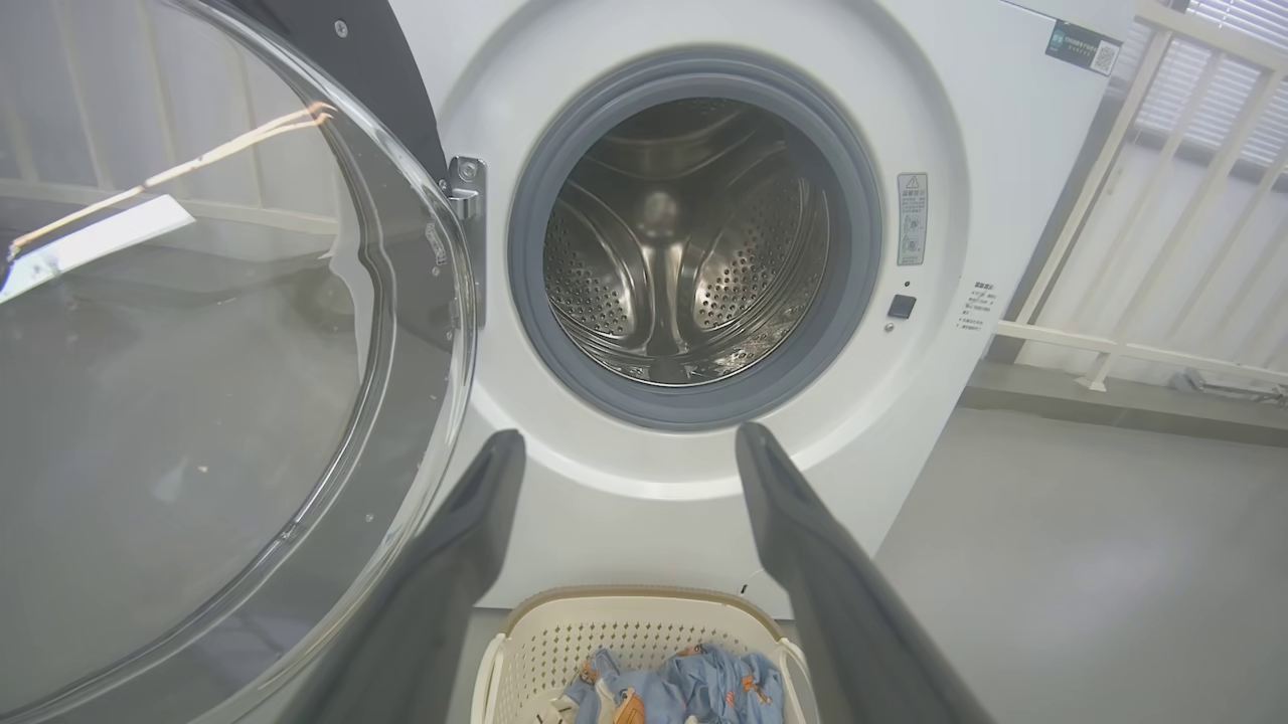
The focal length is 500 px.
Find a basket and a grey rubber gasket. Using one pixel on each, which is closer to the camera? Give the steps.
Basket: at (637, 621), depth ~ 54.2 cm
Grey rubber gasket: at (686, 73), depth ~ 37.3 cm
Depths: 37.3 < 54.2
Closer: grey rubber gasket
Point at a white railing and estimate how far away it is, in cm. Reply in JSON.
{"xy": [1155, 298], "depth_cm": 143.2}
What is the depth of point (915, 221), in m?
0.438
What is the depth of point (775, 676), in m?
0.486
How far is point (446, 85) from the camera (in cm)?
34.8
